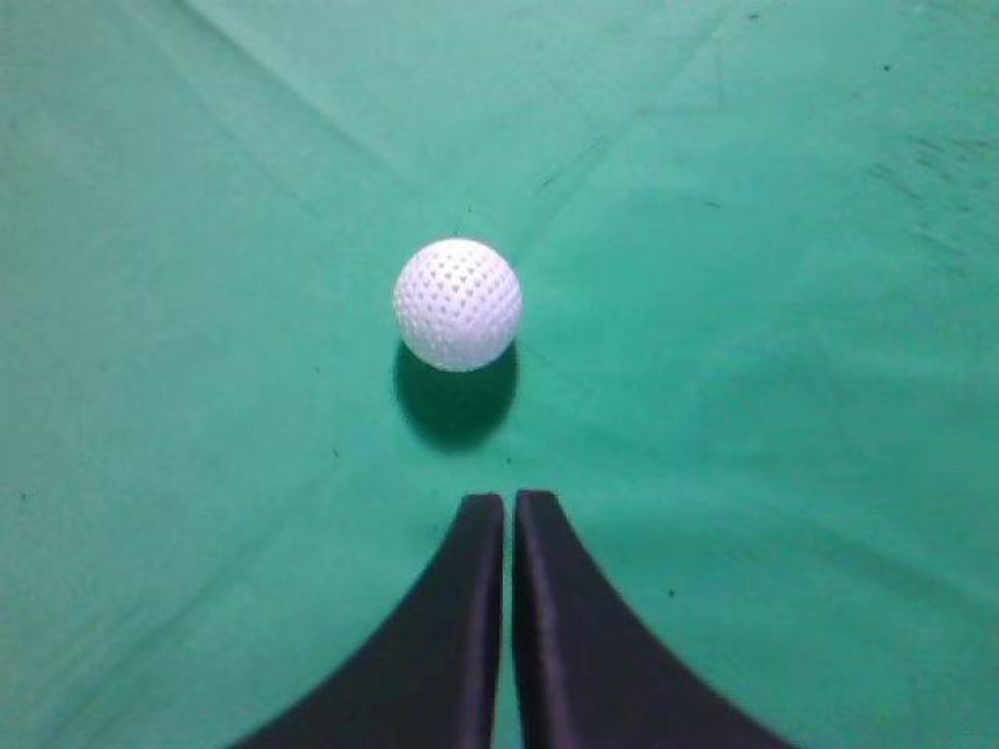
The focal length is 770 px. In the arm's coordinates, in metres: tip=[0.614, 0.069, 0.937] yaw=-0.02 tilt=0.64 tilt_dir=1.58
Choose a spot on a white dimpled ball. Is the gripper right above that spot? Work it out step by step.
White dimpled ball: at (456, 300)
Going straight down, the gripper lands at: (515, 558)
Offset right in the picture ≈ -0.016 m
Offset up in the picture ≈ 0.072 m
Picture right, in the arm's axes = (cos(yaw), sin(yaw)) = (cos(-0.02), sin(-0.02)) = (1.000, -0.020)
Picture up, in the arm's axes = (-sin(yaw), cos(yaw)) = (0.020, 1.000)
Move = offset right * picture right + offset up * picture up = -0.016 * (1.000, -0.020) + 0.072 * (0.020, 1.000) = (-0.015, 0.072) m
Goal = tip + move = (0.614, 0.069) + (-0.015, 0.072) = (0.599, 0.141) m
Distance to move = sqrt((-0.015)^2 + 0.072^2) = 0.074 m
Lined up (within 0.02 m)? 0.074 >= 0.02, so no
